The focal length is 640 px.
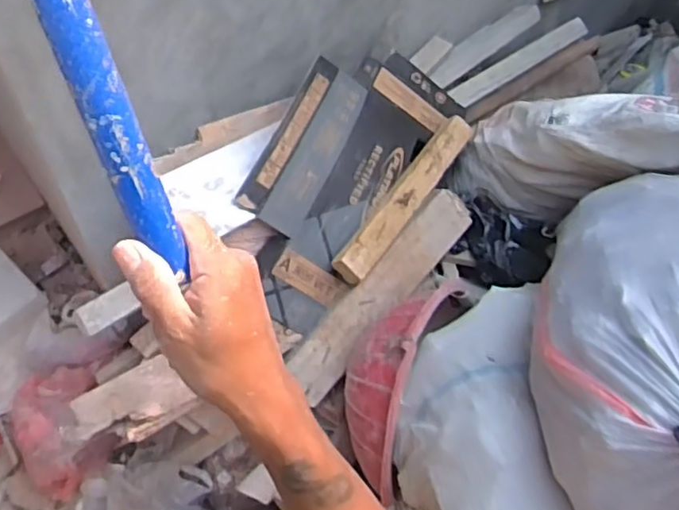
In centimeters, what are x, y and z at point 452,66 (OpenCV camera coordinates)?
(29.3, -48.9, 159.4)

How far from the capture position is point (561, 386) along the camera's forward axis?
79.5cm

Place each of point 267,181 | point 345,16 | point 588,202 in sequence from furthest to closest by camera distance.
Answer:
point 345,16
point 267,181
point 588,202

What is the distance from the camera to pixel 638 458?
726 mm

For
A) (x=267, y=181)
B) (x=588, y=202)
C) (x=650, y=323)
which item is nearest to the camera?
(x=650, y=323)

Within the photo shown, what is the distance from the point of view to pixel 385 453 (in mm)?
1054

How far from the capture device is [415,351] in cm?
107.7

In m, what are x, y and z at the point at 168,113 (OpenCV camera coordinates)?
(-0.329, -0.275, 1.229)

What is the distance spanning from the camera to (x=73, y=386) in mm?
1412

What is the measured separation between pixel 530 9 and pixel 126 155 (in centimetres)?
155.1

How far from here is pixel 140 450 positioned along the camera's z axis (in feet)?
4.981

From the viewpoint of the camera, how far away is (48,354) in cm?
156.7

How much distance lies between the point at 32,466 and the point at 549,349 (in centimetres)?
110.3

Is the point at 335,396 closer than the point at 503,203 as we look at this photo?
Yes

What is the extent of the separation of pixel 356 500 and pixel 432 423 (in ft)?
1.827

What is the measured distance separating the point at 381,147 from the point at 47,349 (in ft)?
3.014

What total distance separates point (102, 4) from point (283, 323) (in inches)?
25.43

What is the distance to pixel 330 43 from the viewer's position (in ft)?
4.522

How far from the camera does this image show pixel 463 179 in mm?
1433

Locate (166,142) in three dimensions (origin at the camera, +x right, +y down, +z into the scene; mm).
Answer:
(-344, -227, 1275)

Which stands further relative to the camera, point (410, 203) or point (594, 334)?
point (410, 203)

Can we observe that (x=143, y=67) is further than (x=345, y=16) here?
No

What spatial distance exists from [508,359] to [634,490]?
28.0 cm
